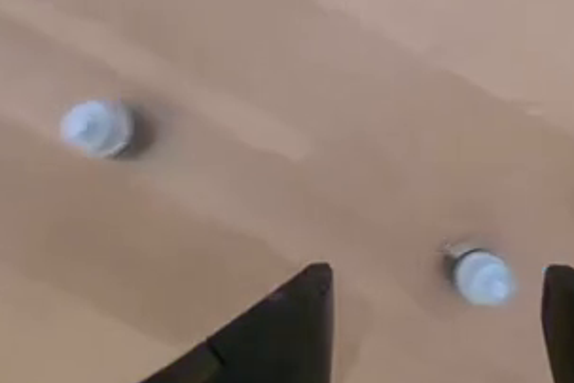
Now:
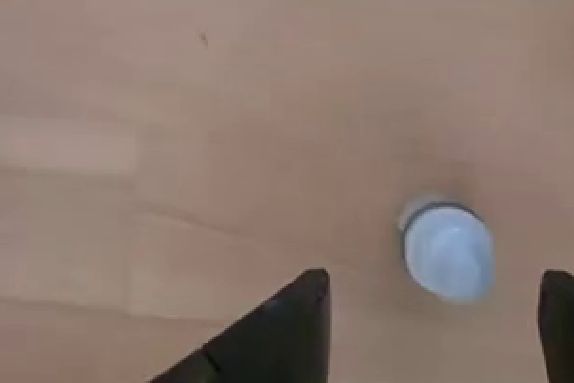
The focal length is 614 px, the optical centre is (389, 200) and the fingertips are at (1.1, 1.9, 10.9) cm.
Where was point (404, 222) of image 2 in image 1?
[459, 253]
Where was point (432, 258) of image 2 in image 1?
[478, 276]
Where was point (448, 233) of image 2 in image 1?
[492, 266]
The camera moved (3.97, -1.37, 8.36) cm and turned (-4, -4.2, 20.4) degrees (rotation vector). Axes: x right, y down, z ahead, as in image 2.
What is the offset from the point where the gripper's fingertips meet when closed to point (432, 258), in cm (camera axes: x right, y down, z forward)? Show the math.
Same point in image 1: (478, 276)
Lens distortion: small
With the camera's turn undone = (478, 276) rotated by (4, 4.2, -20.4) degrees = (537, 190)
Shift in x = 537 - 432 = 105 px
Pixels from centre = 537 - 389 = 148 px
Depth = (focal length * move right - pixels from centre * move ahead) / shift = (614 * 3.97 - 148 * 8.36) / 105 = (2437.58 - 1237.28) / 105 = 1200.3 / 105 = 11.4 cm
Right of the camera = (x - centre x) * depth / focal length = (432 - 389) * 11.4 / 614 = 0.8 cm
Down from the camera = (y - centre y) * depth / focal length = (258 - 200) * 11.4 / 614 = 1.1 cm
Offset = (right, down, depth) - fingertips = (0.8, 1.1, 11.4) - (1.1, 1.9, 10.9) = (-0.3, -0.8, 0.5) cm
Is that point where the fingertips would close? maybe
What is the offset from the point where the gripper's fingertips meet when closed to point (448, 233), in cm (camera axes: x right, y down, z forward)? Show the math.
Same point in image 1: (492, 266)
Lens distortion: small
With the camera's turn undone = (492, 266) rotated by (4, 4.2, -20.4) degrees = (547, 176)
Shift in x = 547 - 448 = 99 px
Pixels from centre = 547 - 389 = 158 px
Depth = (focal length * move right - pixels from centre * move ahead) / shift = (614 * 3.97 - 158 * 8.36) / 99 = (2437.58 - 1320.88) / 99 = 1116.7 / 99 = 11.3 cm
Right of the camera = (x - centre x) * depth / focal length = (448 - 389) * 11.3 / 614 = 1.1 cm
Down from the camera = (y - centre y) * depth / focal length = (233 - 200) * 11.3 / 614 = 0.6 cm
Offset = (right, down, depth) - fingertips = (1.1, 0.6, 11.3) - (1.1, 1.9, 10.9) = (0.0, -1.3, 0.4) cm
Is that point where the fingertips would close? maybe
